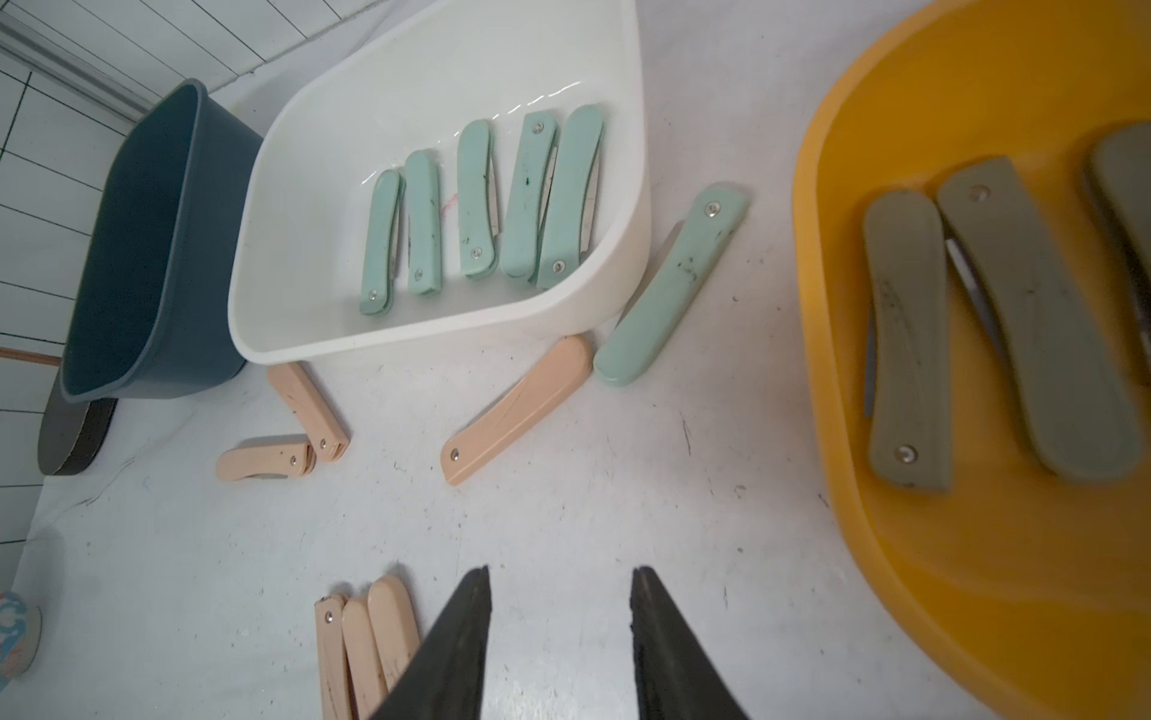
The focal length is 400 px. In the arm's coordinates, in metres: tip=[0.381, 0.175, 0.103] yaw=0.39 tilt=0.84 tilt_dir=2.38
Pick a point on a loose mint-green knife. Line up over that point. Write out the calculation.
Loose mint-green knife: at (672, 287)
Spot straight below the gripper: (648, 546)
Offset right in the picture ≈ 0.018 m
Offset up in the picture ≈ 0.103 m
Picture right, in the arm's axes = (cos(yaw), sin(yaw)) = (cos(0.39), sin(0.39)) = (0.925, 0.380)
Picture up, in the arm's axes = (-sin(yaw), cos(yaw)) = (-0.380, 0.925)
Move = offset right · picture right + offset up · picture up = 0.018 · (0.925, 0.380) + 0.103 · (-0.380, 0.925) = (-0.022, 0.102) m
Target = tip + move = (0.381, 0.175) + (-0.022, 0.102) = (0.359, 0.277) m
Distance to move = √((-0.022)² + 0.102²) = 0.104 m
Lined up already (within 0.02 m)? 0.104 ≥ 0.02, so no
